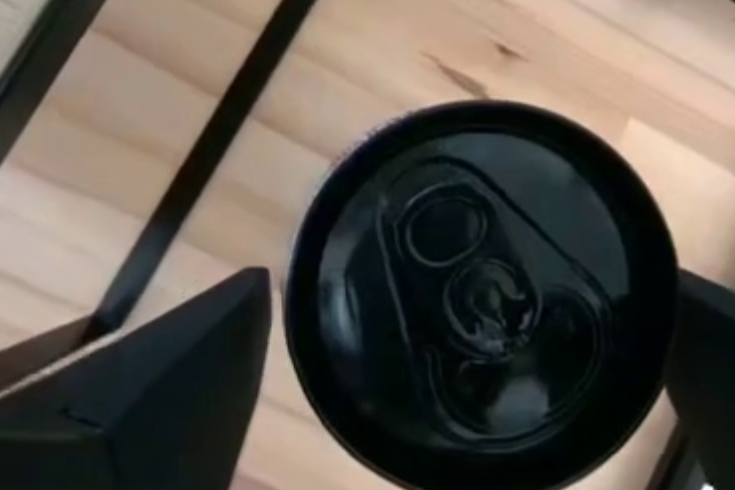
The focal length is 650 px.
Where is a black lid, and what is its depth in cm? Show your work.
Position in the image: (482, 283)
Opposite edges: (292, 263), (668, 339)
Apparent span = sqrt((668 - 292)^2 + (339 - 263)^2) = 384 px
True span ≈ 5.9 cm
Distance from the camera = focal length * true span / apparent span = 650 * 5.9 / 384 = 10.0 cm
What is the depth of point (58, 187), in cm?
23.0
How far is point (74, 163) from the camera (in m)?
0.23
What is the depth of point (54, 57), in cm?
9.9
